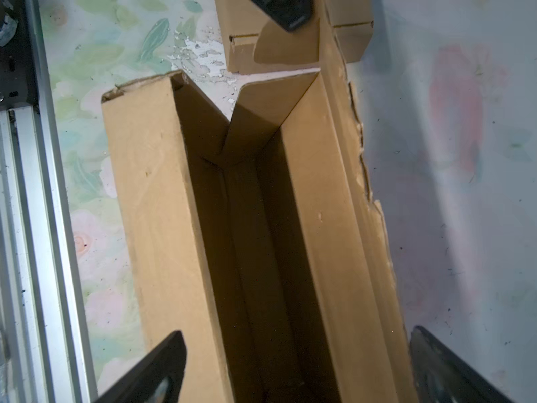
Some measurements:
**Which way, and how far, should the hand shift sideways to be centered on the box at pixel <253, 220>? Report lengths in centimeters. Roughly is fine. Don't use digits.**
left: five centimetres

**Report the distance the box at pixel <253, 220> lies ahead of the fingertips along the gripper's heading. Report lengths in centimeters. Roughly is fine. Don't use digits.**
nineteen centimetres

